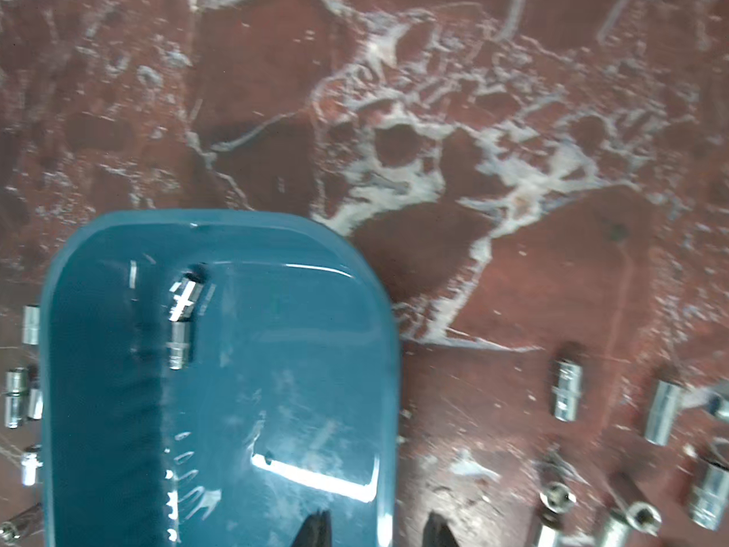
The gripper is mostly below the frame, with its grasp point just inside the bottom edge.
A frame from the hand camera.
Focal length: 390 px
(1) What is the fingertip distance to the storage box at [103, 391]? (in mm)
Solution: Around 176 mm.
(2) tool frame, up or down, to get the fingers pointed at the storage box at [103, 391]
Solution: Down.
